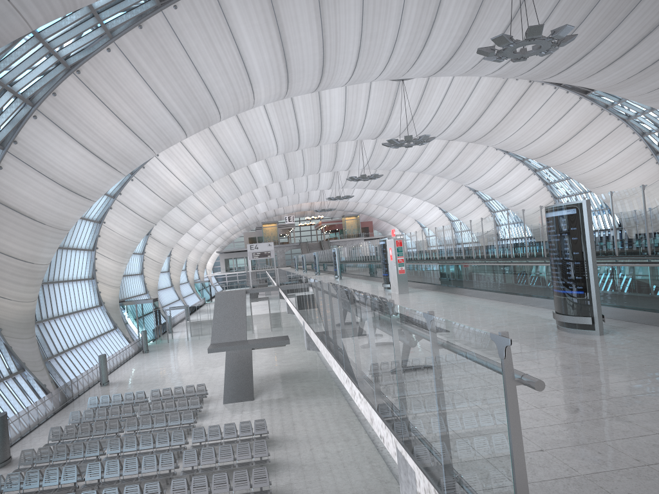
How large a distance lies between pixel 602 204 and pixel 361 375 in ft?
27.5

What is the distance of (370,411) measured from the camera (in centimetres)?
556

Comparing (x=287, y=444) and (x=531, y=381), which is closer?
(x=531, y=381)

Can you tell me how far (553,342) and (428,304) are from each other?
21.8ft

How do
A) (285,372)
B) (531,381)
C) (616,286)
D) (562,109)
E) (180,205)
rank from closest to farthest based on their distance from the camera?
(531,381)
(616,286)
(285,372)
(562,109)
(180,205)

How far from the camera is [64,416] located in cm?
2728

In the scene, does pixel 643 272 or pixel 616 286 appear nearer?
pixel 643 272

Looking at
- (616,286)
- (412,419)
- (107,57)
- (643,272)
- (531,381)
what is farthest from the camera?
(107,57)

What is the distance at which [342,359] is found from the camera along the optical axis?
282 inches

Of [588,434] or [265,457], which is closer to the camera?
[588,434]

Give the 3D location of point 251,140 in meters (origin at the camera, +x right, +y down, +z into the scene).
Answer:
(-6.23, -8.55, 45.83)

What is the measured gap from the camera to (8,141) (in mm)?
24391

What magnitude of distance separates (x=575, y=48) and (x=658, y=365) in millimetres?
30315

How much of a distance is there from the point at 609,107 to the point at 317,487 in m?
41.5

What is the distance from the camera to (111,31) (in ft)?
76.6

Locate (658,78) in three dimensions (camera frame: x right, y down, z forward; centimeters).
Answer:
(1938, -993, 3367)

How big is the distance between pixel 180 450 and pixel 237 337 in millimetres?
8193

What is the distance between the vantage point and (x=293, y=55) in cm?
2842

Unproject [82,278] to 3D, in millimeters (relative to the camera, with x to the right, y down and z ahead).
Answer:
(-18521, 2342, 42827)

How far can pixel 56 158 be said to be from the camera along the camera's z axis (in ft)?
86.7

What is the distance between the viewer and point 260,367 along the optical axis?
35.2 metres

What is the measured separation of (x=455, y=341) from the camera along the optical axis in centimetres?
280

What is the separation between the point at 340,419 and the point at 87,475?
30.8 ft
